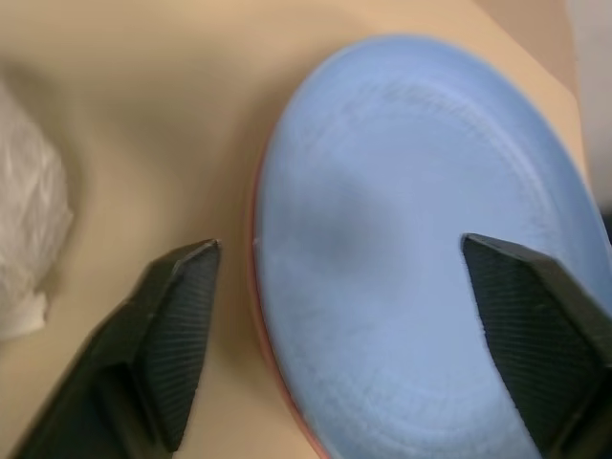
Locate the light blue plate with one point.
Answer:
(421,268)

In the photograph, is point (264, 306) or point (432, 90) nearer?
point (264, 306)

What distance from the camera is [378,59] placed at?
0.552ft

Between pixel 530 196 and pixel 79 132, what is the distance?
230 mm

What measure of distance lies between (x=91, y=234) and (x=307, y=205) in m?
0.074

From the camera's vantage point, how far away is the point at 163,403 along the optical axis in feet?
0.212

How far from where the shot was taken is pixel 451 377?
0.161 metres

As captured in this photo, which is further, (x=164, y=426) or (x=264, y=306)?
(x=264, y=306)

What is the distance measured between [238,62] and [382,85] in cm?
6.6

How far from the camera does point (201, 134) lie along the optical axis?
143 millimetres

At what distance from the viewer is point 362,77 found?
0.544ft

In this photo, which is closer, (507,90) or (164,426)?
(164,426)

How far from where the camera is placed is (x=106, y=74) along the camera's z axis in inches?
5.28

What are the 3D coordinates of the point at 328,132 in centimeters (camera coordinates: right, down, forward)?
(1.2, -4.0, 15.9)

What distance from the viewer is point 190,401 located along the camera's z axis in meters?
0.076

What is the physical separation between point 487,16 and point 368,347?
310 millimetres

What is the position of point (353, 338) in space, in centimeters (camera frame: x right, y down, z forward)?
(2.0, 4.2, 14.3)

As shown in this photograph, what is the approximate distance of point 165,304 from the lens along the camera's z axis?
0.220 ft
